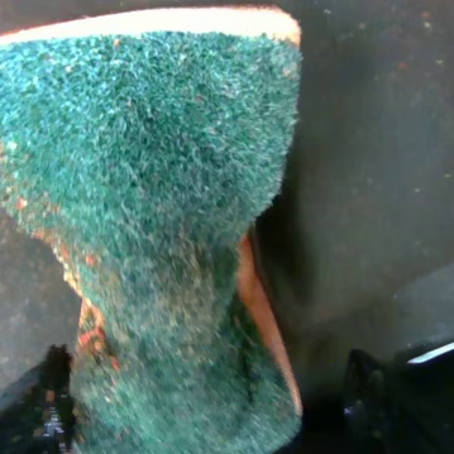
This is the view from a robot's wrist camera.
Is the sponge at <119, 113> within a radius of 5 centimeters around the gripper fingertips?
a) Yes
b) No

b

